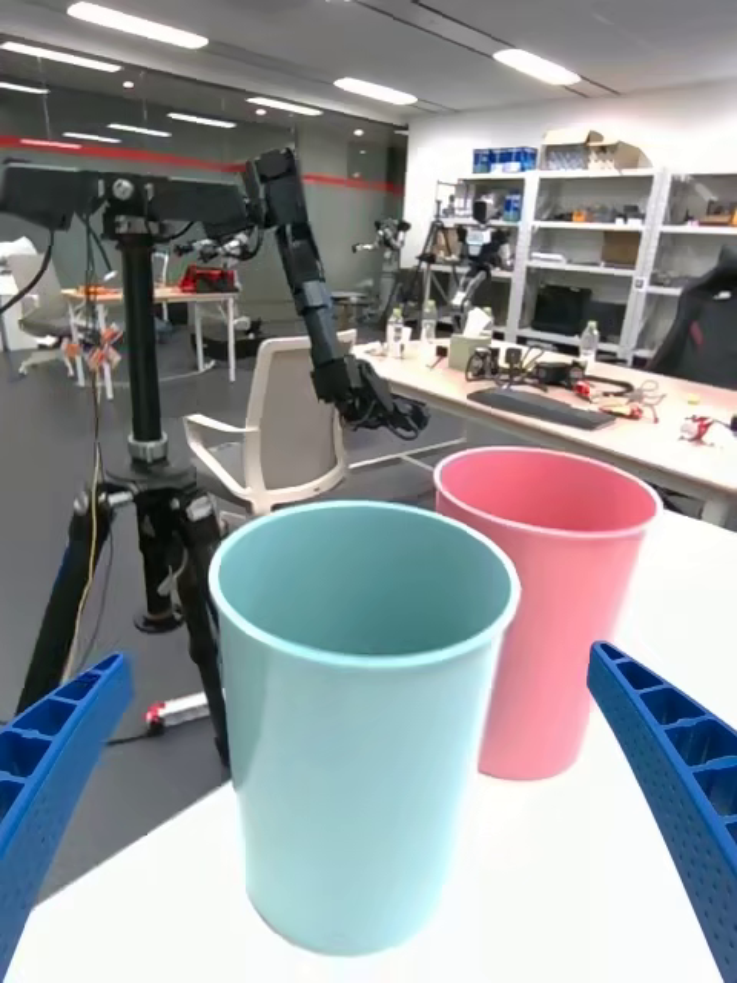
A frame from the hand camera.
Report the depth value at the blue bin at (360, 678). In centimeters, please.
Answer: Close to 25.5 cm.
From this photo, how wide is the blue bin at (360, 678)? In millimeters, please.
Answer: Close to 134 mm.
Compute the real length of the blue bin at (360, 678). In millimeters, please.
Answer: About 264 mm.
